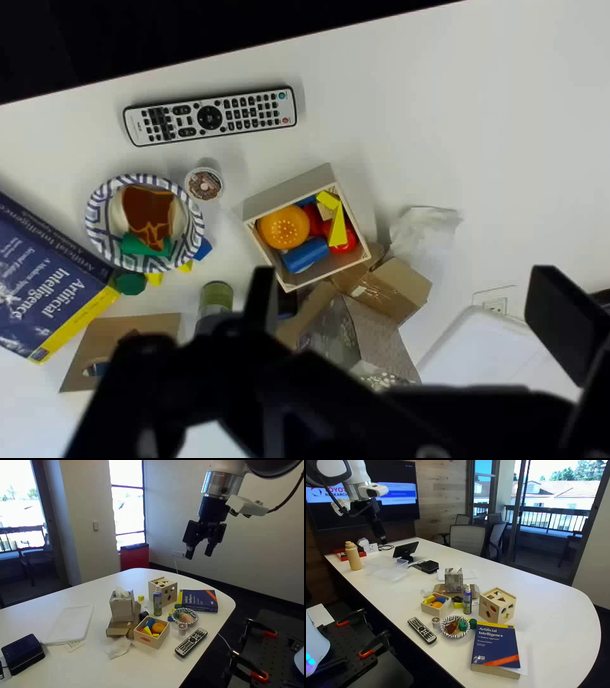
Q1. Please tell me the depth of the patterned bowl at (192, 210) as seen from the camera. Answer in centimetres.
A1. From the lens, the patterned bowl at (192, 210) is about 60.4cm away.

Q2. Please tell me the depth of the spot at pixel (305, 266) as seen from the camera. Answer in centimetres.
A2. From the lens, the spot at pixel (305, 266) is about 64.1cm away.

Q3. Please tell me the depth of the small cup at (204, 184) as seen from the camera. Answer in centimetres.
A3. From the lens, the small cup at (204, 184) is about 58.6cm away.

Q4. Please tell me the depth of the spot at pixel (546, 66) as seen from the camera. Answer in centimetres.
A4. From the lens, the spot at pixel (546, 66) is about 59.2cm away.

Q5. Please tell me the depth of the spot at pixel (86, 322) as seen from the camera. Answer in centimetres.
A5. From the lens, the spot at pixel (86, 322) is about 67.4cm away.

